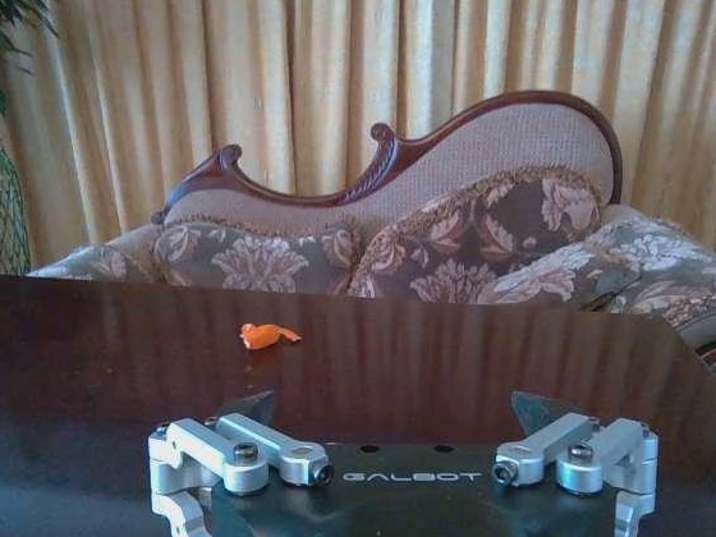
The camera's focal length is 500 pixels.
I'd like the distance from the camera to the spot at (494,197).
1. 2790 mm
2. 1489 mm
2
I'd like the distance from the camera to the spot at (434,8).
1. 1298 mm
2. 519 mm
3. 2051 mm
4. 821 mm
3
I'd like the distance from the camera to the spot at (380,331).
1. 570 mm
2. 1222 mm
1
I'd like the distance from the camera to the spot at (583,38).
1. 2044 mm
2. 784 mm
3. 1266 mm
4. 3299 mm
1
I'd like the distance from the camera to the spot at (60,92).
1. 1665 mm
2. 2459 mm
2
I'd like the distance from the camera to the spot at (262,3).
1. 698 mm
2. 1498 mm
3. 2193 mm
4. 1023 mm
3
